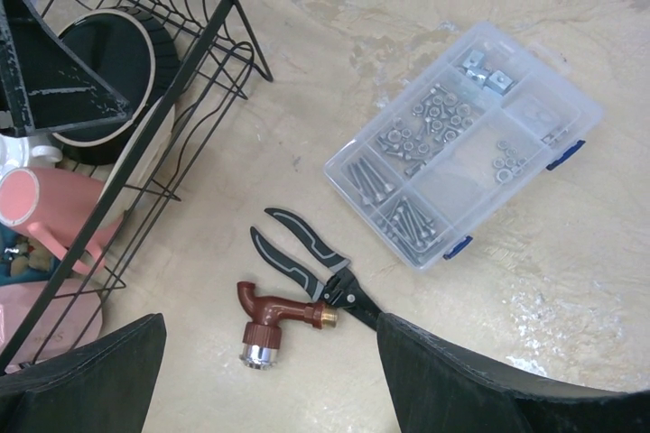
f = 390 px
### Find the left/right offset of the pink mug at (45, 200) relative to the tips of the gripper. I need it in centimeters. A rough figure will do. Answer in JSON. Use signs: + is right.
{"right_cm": -21}

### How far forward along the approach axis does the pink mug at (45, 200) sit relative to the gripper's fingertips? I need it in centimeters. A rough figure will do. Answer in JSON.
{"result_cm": 20}

